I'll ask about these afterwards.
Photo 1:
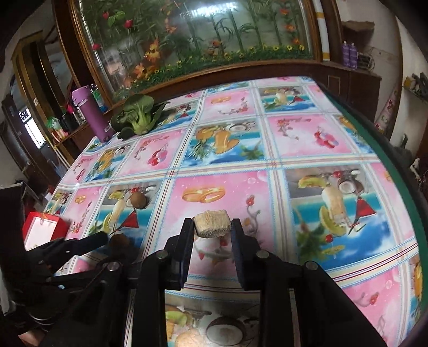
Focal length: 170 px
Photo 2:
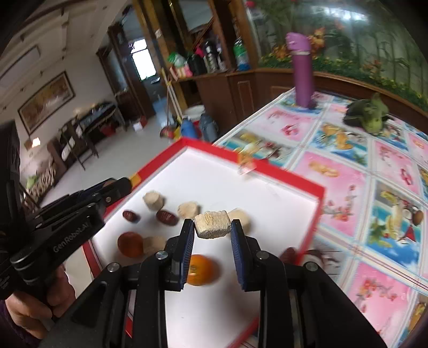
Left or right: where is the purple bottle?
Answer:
right
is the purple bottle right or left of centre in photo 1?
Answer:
left
